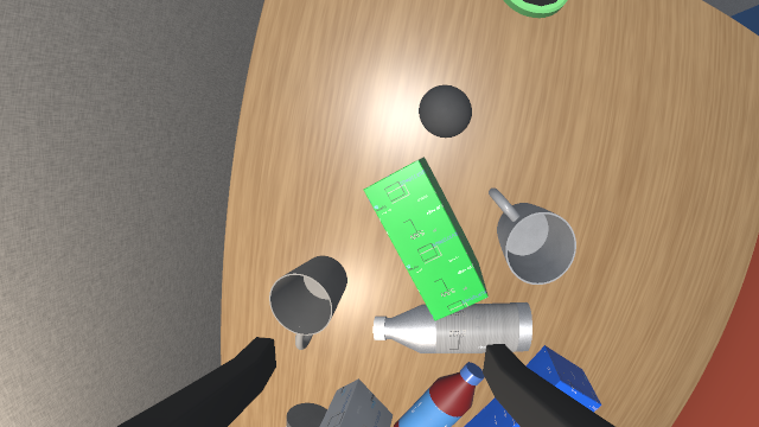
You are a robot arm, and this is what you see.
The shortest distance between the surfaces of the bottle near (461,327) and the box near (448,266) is 20 millimeters.
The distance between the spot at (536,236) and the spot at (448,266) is 147 millimeters.
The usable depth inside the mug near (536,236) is 82 millimeters.
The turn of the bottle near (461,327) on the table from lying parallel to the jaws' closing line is 4 deg.
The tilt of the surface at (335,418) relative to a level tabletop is 90 deg.
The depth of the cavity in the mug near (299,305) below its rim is 85 millimeters.
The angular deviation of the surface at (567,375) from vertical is 0 deg.
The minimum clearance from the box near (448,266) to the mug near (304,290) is 91 millimeters.
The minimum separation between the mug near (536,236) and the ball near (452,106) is 66 millimeters.
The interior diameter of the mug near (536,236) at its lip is 68 millimeters.
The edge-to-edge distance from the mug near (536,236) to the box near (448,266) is 29 millimeters.
